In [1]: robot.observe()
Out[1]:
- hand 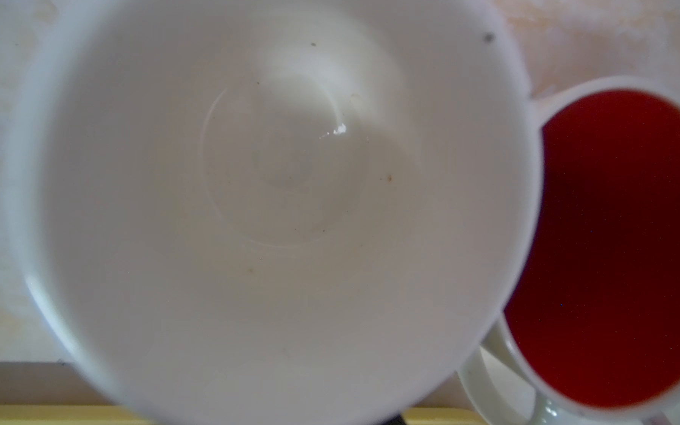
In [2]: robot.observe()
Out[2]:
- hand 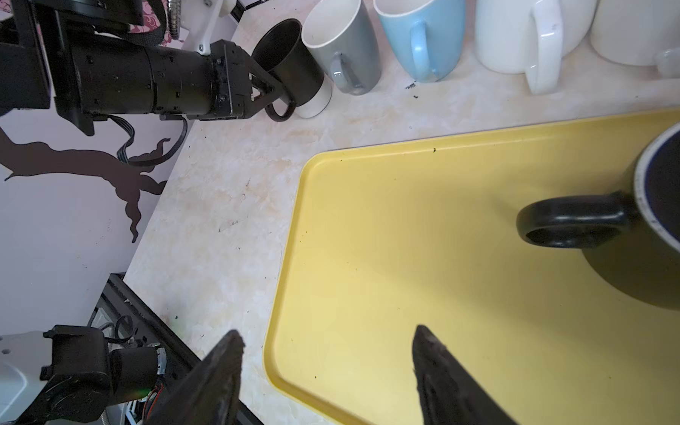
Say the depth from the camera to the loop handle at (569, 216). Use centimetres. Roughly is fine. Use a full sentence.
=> The distance between the camera and the loop handle at (569, 216) comes out to 15 centimeters.
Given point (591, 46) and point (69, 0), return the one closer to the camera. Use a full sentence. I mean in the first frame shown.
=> Point (591, 46) and point (69, 0) differ in depth, and the closer of them is point (69, 0).
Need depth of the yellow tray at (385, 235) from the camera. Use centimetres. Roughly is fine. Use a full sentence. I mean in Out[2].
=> The depth of the yellow tray at (385, 235) is 29 centimeters.
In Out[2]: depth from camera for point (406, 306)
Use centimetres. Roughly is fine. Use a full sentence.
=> Seen from the camera, point (406, 306) lies at a depth of 26 centimeters.
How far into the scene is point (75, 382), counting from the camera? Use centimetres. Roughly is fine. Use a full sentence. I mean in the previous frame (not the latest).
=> The camera sees point (75, 382) at a depth of 12 centimeters.
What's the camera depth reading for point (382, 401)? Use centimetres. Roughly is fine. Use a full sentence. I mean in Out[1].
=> The estimated depth of point (382, 401) from the camera is 6 centimeters.
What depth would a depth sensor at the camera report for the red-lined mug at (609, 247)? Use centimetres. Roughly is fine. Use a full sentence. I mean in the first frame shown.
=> The depth of the red-lined mug at (609, 247) is 10 centimeters.
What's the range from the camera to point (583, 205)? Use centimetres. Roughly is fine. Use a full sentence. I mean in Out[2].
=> Point (583, 205) sits 15 centimeters from the camera.
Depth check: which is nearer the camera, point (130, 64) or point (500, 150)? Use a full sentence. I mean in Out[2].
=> Of the two, point (130, 64) and point (500, 150), the one nearest the camera is point (130, 64).
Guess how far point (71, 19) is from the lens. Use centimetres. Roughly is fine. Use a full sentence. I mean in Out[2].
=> The z-distance from the camera to point (71, 19) is 16 centimeters.
